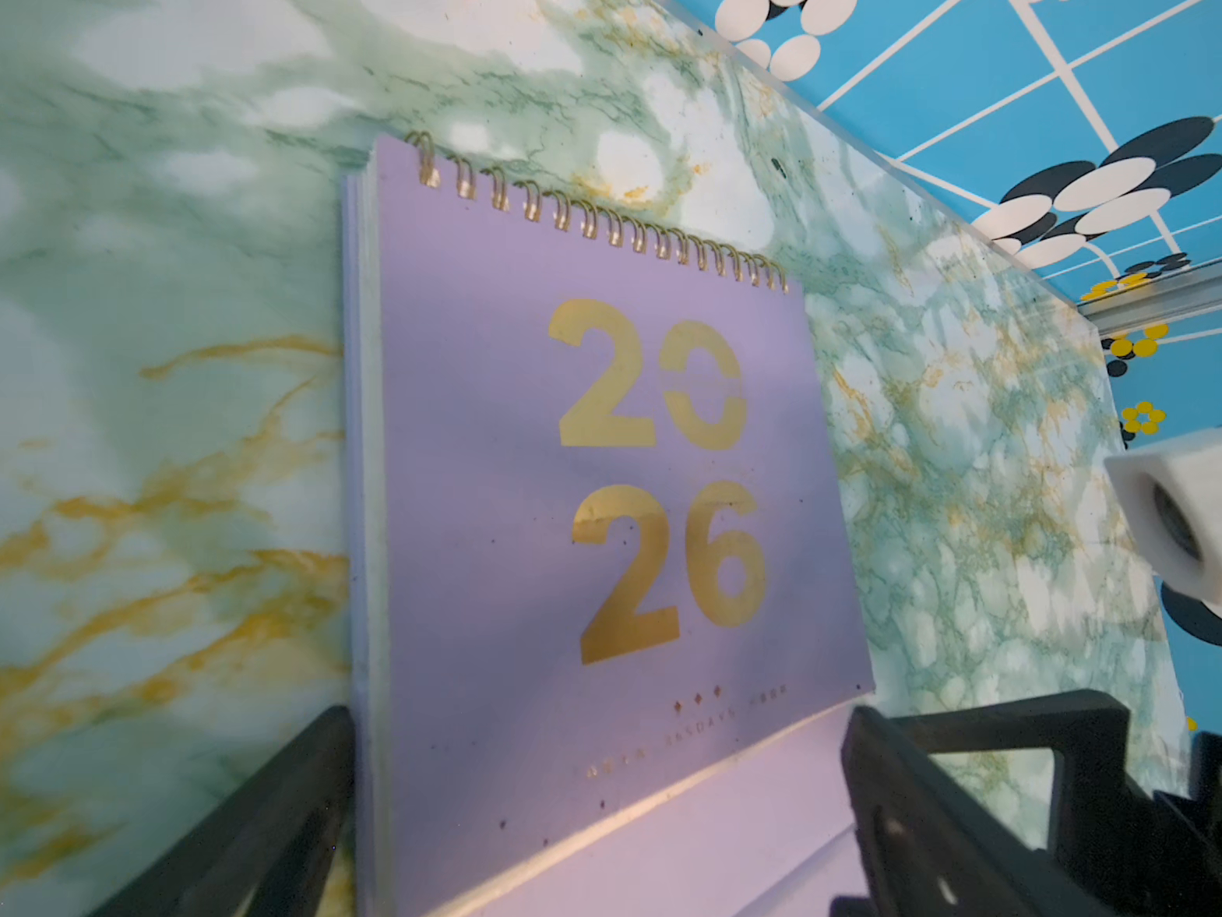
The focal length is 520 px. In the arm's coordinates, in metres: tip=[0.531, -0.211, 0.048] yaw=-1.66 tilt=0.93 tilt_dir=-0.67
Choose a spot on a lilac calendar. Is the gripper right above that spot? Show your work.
Lilac calendar: pixel (609, 615)
Where the gripper would land: (536, 715)
Gap right in the image ~ 0.019 m
Gap up in the image ~ 0.019 m
Image right, in the arm's axes = (cos(yaw), sin(yaw)) = (cos(-1.66), sin(-1.66)) = (-0.089, -0.996)
Image up, in the arm's axes = (-sin(yaw), cos(yaw)) = (0.996, -0.089)
Move = gap right * image right + gap up * image up = 0.019 * (-0.089, -0.996) + 0.019 * (0.996, -0.089) = (0.017, -0.021) m
Goal = tip + move = (0.531, -0.211) + (0.017, -0.021) = (0.548, -0.232) m
Length of the move = sqrt(0.017**2 + (-0.021)**2) = 0.027 m
Lined up (within 0.02 m)? 0.027 >= 0.02, so no
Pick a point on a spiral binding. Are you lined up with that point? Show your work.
Spiral binding: pixel (599, 216)
Where the gripper would land: (536, 715)
Gap right in the image ~ 0.014 m
Gap up in the image ~ 0.119 m
Image right, in the arm's axes = (cos(yaw), sin(yaw)) = (cos(-1.66), sin(-1.66)) = (-0.089, -0.996)
Image up, in the arm's axes = (-sin(yaw), cos(yaw)) = (0.996, -0.089)
Move = gap right * image right + gap up * image up = 0.014 * (-0.089, -0.996) + 0.119 * (0.996, -0.089) = (0.117, -0.025) m
Goal = tip + move = (0.531, -0.211) + (0.117, -0.025) = (0.648, -0.236) m
Length of the move = sqrt(0.117**2 + (-0.025)**2) = 0.120 m
Lined up (within 0.02 m)? 0.120 >= 0.02, so no
